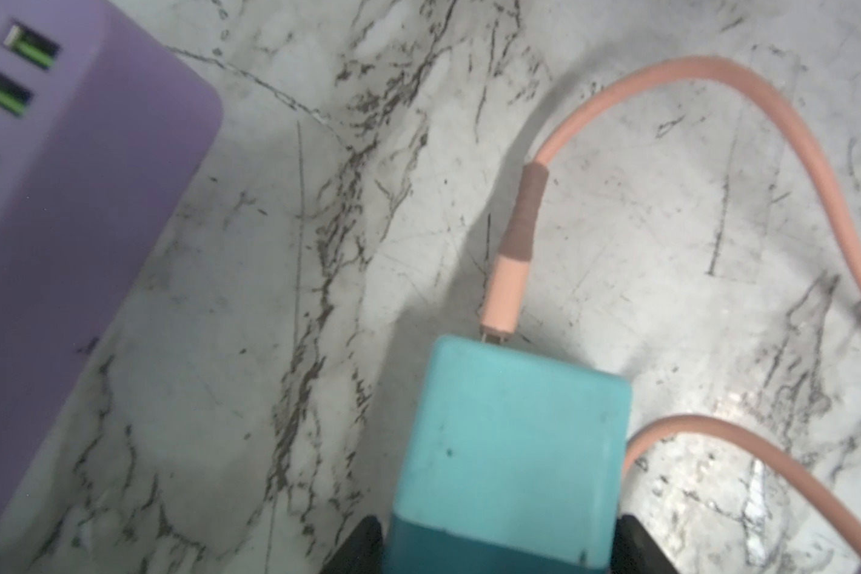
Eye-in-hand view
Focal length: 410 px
**Does the purple power strip at 30,76 lie on the left-hand or right-hand side of the gripper? Reply in plain English.**
Pretty sure it's left.

**Let me know the depth of the purple power strip at 30,76. In mm, please. Reply in plain English.**
Somewhere near 71 mm.

